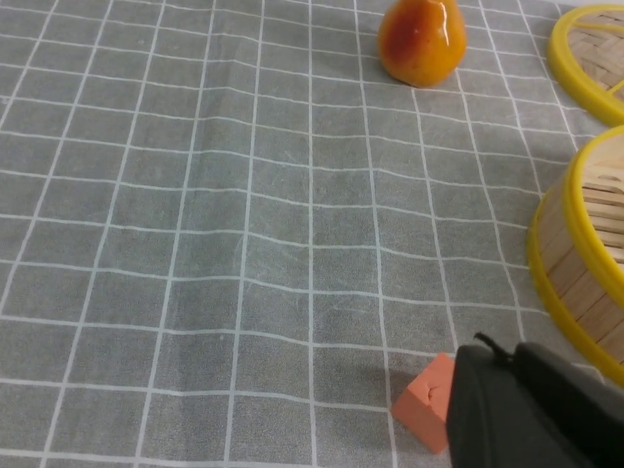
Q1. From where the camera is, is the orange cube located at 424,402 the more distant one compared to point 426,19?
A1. No.

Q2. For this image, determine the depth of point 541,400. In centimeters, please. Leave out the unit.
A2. 9.7

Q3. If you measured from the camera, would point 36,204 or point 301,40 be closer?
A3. point 36,204

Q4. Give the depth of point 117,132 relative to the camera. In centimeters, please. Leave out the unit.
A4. 45.8

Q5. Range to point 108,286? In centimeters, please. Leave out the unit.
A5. 37.1

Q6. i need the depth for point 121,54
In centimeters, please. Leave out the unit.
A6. 51.8

